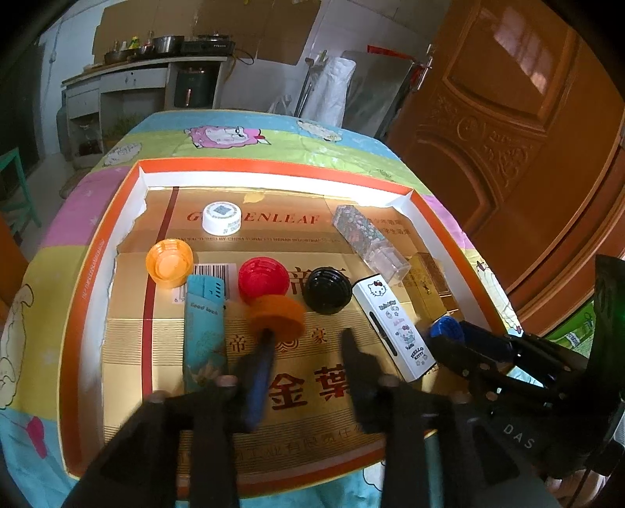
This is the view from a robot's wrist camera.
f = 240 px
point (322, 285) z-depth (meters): 0.148
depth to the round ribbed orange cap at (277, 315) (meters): 0.113
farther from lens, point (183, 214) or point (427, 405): point (183, 214)
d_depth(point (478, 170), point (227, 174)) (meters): 0.317
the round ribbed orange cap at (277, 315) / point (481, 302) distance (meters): 0.187
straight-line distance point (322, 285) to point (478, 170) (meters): 0.666
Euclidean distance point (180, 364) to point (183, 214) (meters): 0.119
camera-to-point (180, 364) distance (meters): 0.105
